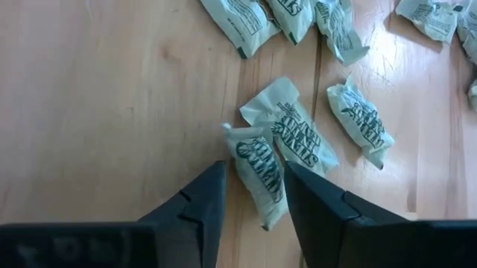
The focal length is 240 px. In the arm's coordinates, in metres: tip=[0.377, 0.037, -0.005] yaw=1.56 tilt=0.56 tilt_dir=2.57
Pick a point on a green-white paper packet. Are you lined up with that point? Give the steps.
Green-white paper packet: at (276, 108)
Spot straight below the gripper: (259, 174)
Gap right in the picture ≈ 0.011 m
Gap up in the picture ≈ 0.032 m
Picture right, in the arm's axes = (cos(yaw), sin(yaw)) = (cos(1.56), sin(1.56)) = (0.011, 1.000)
Picture up, in the arm's axes = (-sin(yaw), cos(yaw)) = (-1.000, 0.011)
Move = gap right · picture right + gap up · picture up = 0.011 · (0.011, 1.000) + 0.032 · (-1.000, 0.011) = (-0.032, 0.011) m
Target = tip + move = (0.377, 0.037) + (-0.032, 0.011) = (0.345, 0.048) m
Length of the move = √((-0.032)² + 0.011²) = 0.034 m
Lined up (within 0.02 m)? 0.034 ≥ 0.02, so no
